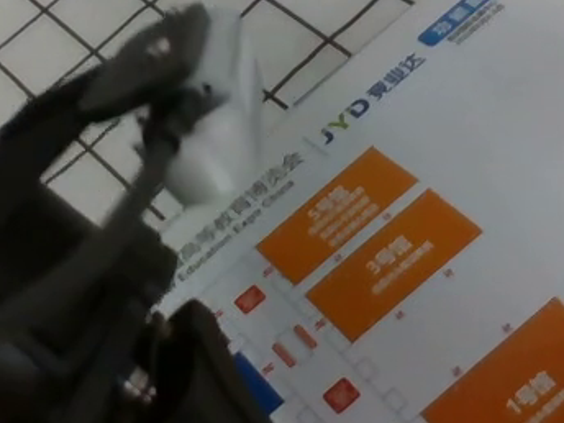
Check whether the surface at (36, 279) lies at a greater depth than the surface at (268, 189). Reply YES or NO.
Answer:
NO
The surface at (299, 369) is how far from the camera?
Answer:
16.3 inches
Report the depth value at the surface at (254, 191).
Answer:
18.4 inches
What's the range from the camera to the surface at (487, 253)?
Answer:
16.7 inches
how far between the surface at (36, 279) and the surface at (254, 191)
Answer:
9.7 inches
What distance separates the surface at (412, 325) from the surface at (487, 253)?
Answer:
1.7 inches
